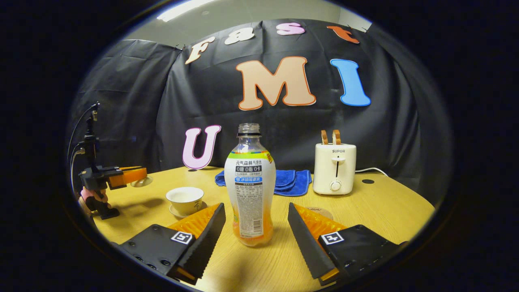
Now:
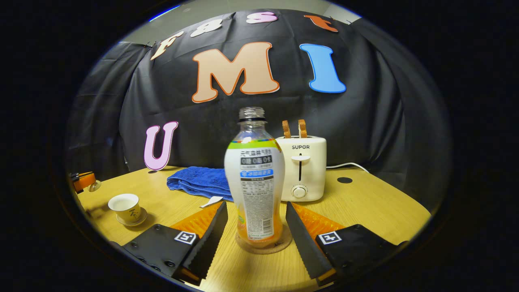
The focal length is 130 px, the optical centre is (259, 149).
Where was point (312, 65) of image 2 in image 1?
[342, 81]
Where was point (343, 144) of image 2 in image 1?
[368, 152]
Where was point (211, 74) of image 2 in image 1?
[256, 85]
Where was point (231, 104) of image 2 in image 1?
[274, 114]
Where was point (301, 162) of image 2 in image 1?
[338, 162]
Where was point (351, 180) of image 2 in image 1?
[373, 181]
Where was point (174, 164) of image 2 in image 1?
[214, 164]
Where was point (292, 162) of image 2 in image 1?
[331, 162]
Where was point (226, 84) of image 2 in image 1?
[270, 95]
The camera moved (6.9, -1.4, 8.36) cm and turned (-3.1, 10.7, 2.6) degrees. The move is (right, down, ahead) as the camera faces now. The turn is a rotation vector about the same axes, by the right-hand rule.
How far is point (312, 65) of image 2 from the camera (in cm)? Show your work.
Same point in image 1: (342, 81)
Lens distortion: too large to triangulate
Estimated depth ≈ 39.9 cm
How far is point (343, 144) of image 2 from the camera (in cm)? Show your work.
Same point in image 1: (368, 152)
Lens distortion: too large to triangulate
Estimated depth ≈ 45.9 cm
